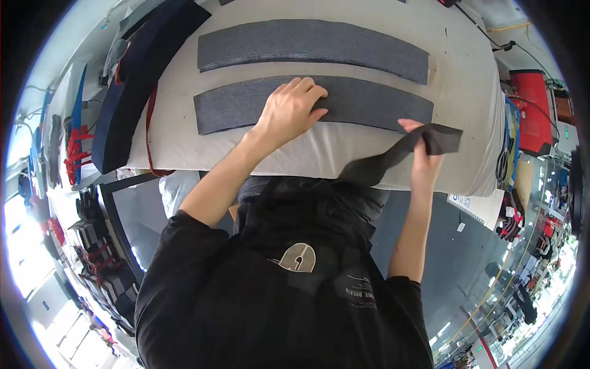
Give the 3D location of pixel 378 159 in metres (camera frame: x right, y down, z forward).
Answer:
(0.173, -0.070, 0.361)

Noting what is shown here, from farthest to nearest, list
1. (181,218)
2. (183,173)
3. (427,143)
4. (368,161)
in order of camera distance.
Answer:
(183,173) > (368,161) > (181,218) > (427,143)

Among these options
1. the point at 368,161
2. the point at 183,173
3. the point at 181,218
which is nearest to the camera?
the point at 181,218

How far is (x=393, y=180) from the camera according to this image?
37.6 centimetres

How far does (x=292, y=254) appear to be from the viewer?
1.024 ft

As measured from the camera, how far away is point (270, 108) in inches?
10.90

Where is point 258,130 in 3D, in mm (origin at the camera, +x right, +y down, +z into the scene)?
(-57, -96, 278)

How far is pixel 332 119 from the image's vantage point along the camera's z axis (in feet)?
1.057

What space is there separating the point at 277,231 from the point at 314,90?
0.839ft

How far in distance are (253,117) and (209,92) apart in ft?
0.371

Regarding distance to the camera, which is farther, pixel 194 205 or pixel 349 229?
pixel 349 229

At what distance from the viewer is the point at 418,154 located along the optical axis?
24.5 centimetres

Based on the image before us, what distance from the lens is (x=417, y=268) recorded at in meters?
0.292

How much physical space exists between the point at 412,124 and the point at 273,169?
278 millimetres

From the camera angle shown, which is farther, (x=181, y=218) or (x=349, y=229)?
(x=349, y=229)

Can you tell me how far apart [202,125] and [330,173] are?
0.283 meters

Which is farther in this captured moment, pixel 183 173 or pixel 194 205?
pixel 183 173

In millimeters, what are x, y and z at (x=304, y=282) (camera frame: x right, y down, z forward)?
(13, 123, 238)

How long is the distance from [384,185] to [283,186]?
22.9 centimetres

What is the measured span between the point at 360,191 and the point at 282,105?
262mm

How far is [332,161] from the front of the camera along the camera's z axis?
0.371 metres

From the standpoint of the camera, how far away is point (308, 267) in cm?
30.5

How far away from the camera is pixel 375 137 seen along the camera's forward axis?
346mm
